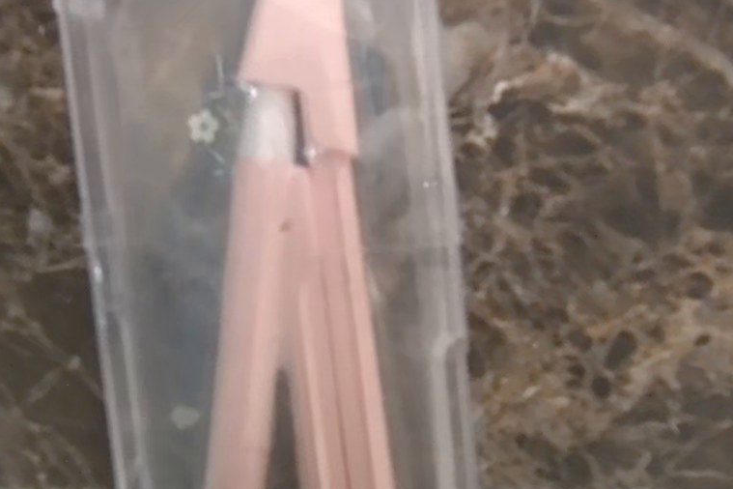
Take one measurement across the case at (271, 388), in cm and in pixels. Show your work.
Actual span: about 5.2 cm
Endpoints: (107, 405), (464, 369)
Span in the image = sqrt((464 - 107)^2 + (405 - 369)^2) = 359 px
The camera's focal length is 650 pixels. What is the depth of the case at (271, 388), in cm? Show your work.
Depth = focal length * actual span / span in the image = 650 * 5.2 / 359 = 9.4 cm
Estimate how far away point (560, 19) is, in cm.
9.1
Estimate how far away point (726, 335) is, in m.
0.09
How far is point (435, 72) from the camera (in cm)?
9.1
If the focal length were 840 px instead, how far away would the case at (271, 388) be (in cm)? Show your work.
Depth = focal length * actual span / span in the image = 840 * 5.2 / 359 = 12.2 cm
